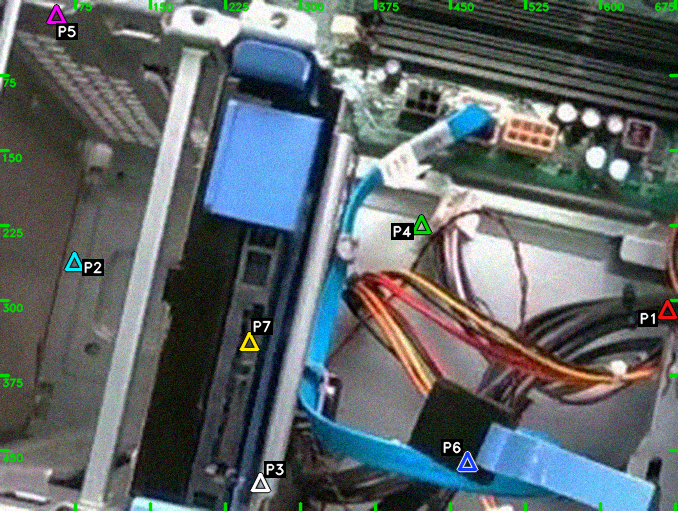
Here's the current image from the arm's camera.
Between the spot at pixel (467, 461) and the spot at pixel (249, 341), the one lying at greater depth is the spot at pixel (249, 341).
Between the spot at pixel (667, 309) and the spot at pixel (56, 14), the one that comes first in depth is the spot at pixel (56, 14).
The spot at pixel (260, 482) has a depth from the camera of 210 mm.
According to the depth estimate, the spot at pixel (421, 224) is 362 mm from the camera.
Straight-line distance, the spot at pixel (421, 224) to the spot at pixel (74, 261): 138 mm.
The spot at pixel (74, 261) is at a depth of 360 mm.
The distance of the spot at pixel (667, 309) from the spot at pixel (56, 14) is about 207 mm.
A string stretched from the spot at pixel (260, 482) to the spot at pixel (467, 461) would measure 70 mm.
